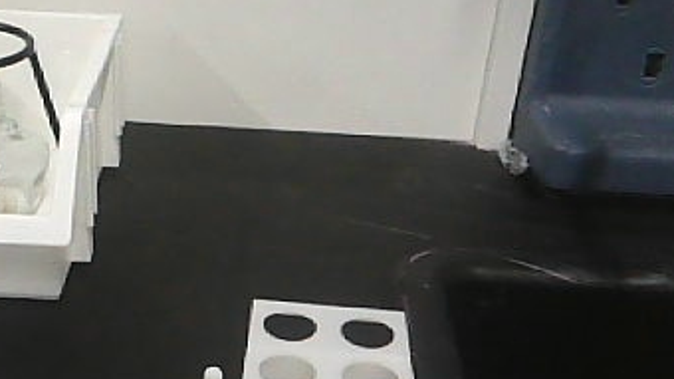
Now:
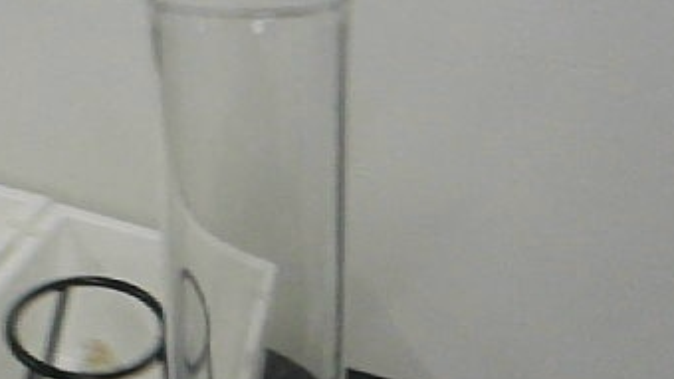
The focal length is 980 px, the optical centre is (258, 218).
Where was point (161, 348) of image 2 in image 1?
[31, 61]
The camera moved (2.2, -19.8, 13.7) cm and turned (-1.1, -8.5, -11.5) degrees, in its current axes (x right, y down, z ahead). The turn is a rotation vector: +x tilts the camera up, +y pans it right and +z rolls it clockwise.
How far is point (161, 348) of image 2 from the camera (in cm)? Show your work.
In image 1: (31, 61)
Lens distortion: small
Corrected for the turn = (31, 61) rotated by (1.1, 8.5, 11.5) degrees = (215, 18)
Shift in y = 18 - 348 = -330 px
Pixels from centre = 18 - 218 = -200 px
Depth = (focal length * move down - pixels from centre * move ahead) / shift = (980 * (-19.8) - (-200) * 13.7) / (-330) = (-19404 - (-2740)) / (-330) = -16664 / (-330) = 50.5 cm
